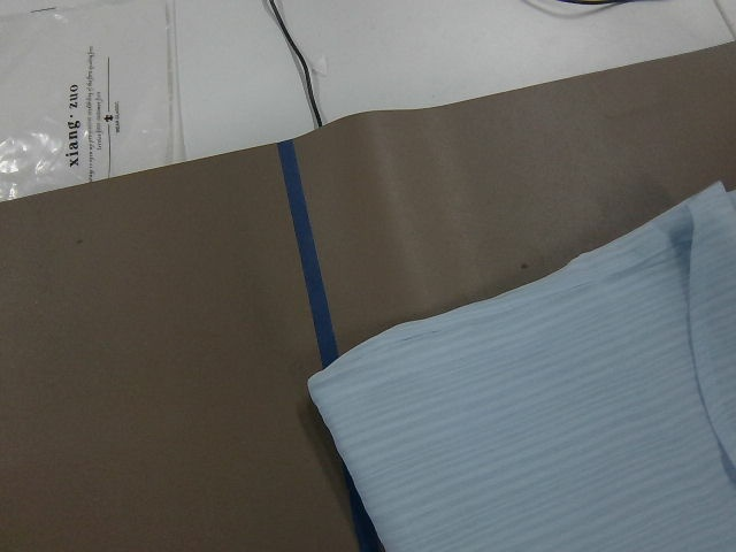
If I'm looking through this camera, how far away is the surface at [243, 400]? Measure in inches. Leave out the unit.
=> 11.6
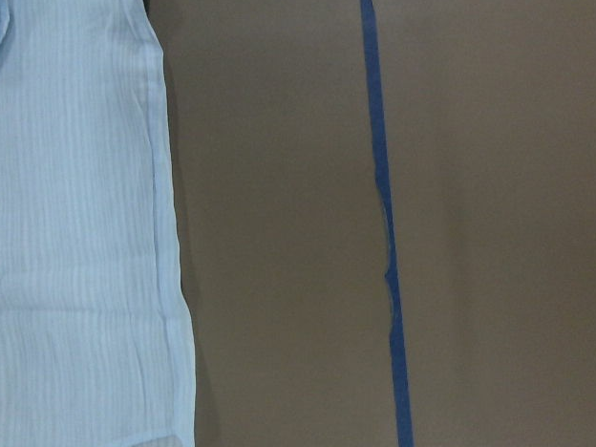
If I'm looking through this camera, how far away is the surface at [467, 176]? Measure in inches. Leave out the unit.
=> 11.7
